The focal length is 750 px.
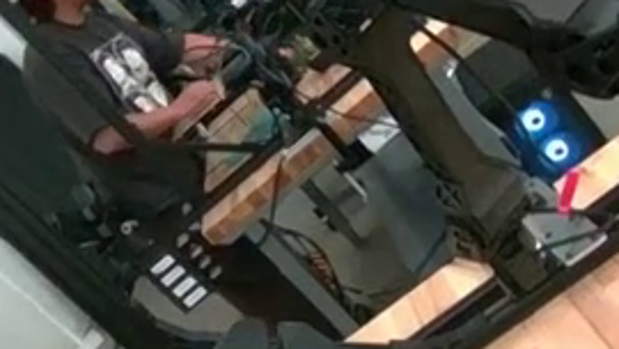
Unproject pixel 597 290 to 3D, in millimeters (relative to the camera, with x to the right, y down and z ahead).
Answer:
(289, 119, 790)

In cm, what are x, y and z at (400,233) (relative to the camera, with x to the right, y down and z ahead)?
(32.9, 22.1, 284.1)

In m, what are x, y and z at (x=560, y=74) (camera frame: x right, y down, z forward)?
(0.154, -0.061, 0.489)

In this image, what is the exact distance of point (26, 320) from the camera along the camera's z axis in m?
4.592

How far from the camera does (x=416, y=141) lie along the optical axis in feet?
2.441

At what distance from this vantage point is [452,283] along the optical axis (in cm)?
95.9

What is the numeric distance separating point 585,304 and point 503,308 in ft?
0.291

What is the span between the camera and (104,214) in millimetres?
2037

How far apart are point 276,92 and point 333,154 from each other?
0.280 m

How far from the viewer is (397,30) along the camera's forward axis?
676 millimetres

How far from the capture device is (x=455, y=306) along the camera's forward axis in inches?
35.50

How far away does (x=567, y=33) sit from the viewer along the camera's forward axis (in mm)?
467

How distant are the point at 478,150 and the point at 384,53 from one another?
0.155 m

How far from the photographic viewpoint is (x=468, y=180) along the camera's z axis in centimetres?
76.5

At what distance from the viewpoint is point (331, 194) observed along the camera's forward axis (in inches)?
132.00
